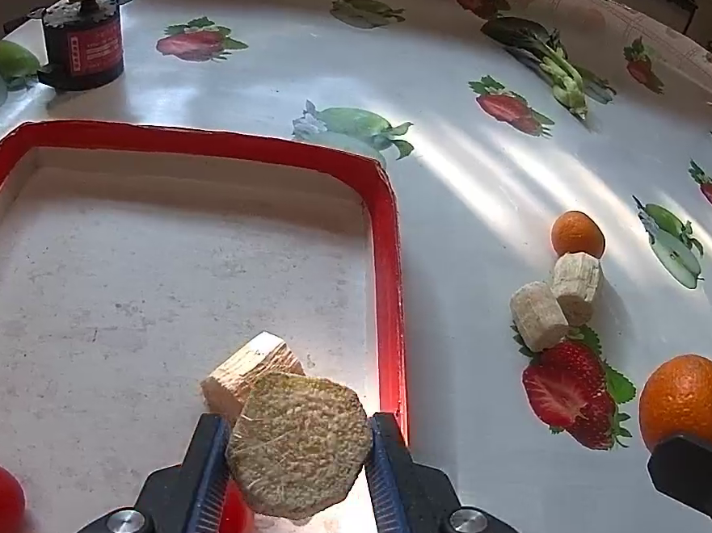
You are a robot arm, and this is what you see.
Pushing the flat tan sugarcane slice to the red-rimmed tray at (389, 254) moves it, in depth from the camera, farther
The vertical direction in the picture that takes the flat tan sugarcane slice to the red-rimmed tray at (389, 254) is up.
